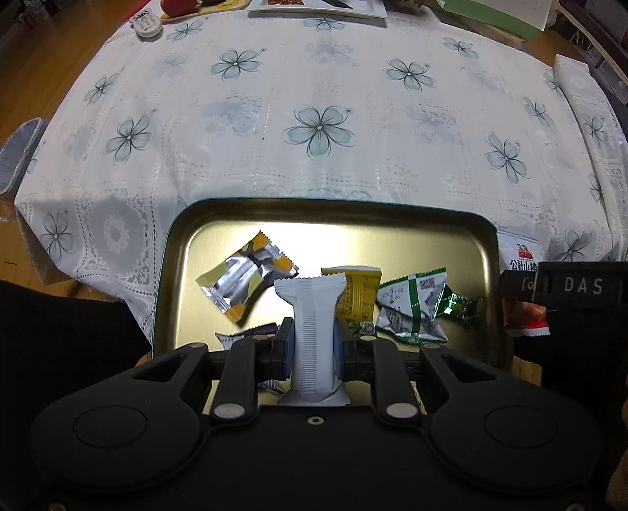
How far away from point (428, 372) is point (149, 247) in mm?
304

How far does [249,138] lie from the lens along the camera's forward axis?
29.7cm

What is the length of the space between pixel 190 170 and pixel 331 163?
149 millimetres

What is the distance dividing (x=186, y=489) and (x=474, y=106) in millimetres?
466

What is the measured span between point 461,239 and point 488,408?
240 millimetres

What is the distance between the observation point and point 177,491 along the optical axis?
0.035 m

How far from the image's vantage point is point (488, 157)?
1.010ft

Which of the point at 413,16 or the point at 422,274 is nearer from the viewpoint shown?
the point at 422,274

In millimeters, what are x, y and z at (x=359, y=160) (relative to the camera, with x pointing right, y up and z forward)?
(45, 101, 293)

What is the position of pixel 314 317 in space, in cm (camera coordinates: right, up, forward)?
(-0.1, -2.9, 14.0)

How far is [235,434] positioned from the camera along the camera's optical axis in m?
0.053

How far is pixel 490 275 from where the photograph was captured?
25.2 centimetres

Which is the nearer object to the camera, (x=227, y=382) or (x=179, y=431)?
(x=179, y=431)

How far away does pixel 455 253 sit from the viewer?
26.2 centimetres

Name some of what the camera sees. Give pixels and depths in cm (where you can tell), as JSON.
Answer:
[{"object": "white snack bar", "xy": [313, 334]}, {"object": "gold tin tray", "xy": [169, 275], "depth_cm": 23.0}]

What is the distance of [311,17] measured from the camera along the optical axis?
1.248 feet

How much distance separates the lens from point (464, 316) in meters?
0.238

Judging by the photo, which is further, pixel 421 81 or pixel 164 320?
pixel 421 81
